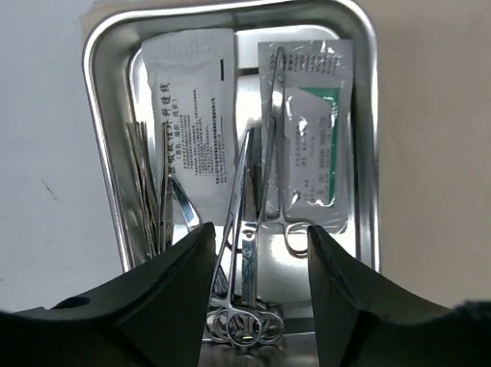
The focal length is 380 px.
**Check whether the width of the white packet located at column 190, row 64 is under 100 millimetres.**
Yes

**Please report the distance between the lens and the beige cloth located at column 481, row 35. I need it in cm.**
23.2 centimetres

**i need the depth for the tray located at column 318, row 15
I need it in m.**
0.218 metres

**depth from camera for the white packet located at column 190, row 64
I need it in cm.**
23.4 centimetres

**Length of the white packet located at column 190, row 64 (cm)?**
10.8 centimetres

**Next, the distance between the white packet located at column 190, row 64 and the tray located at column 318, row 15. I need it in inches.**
3.2 inches

